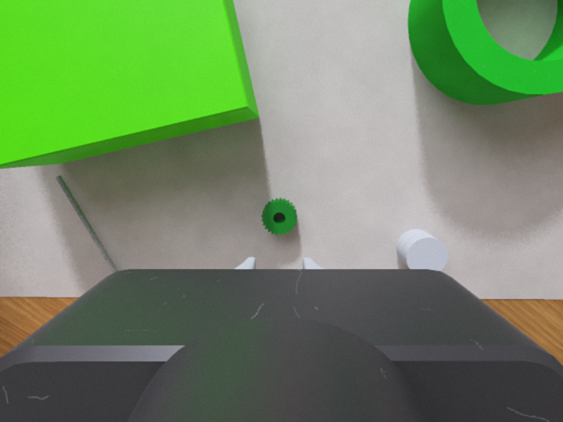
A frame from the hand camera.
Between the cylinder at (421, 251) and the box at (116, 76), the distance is 20.2 cm.
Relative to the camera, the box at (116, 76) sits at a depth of 16.2 cm.
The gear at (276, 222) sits 22.6 cm from the camera.
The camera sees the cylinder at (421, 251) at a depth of 21.7 cm.
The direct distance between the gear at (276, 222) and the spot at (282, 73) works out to 9.9 cm.
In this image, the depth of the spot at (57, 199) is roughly 23.8 cm.
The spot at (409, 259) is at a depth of 21.8 cm.
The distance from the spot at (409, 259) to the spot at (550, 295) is 12.0 cm.
